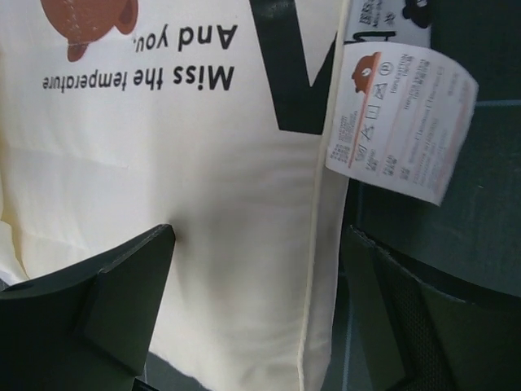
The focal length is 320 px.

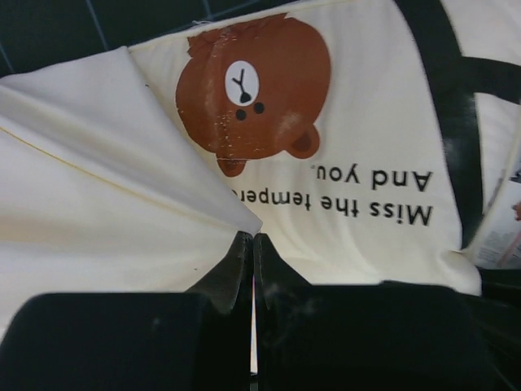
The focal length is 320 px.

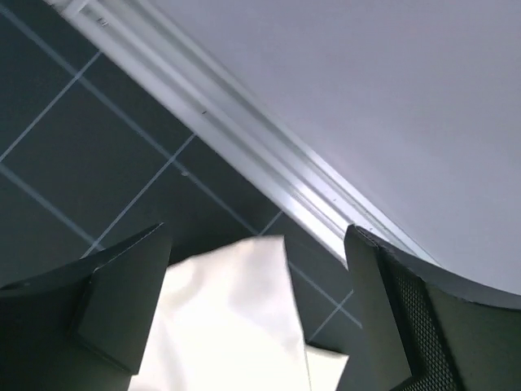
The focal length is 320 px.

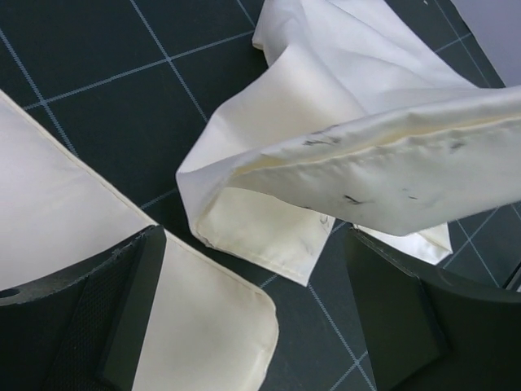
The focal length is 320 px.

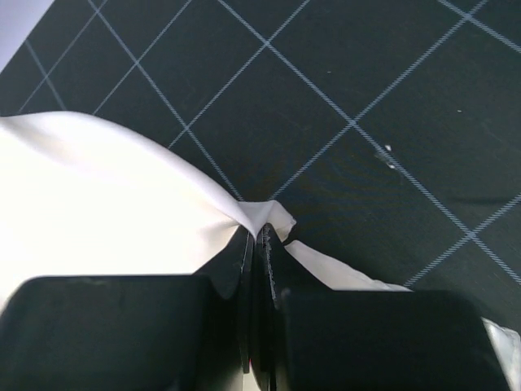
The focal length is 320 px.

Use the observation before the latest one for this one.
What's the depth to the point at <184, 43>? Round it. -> 30 cm
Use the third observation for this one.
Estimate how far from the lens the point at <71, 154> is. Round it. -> 29 cm
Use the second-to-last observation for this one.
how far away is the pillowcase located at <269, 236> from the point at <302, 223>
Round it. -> 3 cm
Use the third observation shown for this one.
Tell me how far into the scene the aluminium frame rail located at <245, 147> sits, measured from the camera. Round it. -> 31 cm
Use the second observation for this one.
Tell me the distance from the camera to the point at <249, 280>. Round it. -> 9 cm
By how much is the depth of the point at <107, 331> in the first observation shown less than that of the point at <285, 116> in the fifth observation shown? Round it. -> 17 cm
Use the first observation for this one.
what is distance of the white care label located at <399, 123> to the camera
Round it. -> 10 cm
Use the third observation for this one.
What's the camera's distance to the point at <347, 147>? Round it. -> 27 cm
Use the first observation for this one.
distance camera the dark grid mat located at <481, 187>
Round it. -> 17 cm
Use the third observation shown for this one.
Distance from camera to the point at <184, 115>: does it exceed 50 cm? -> no
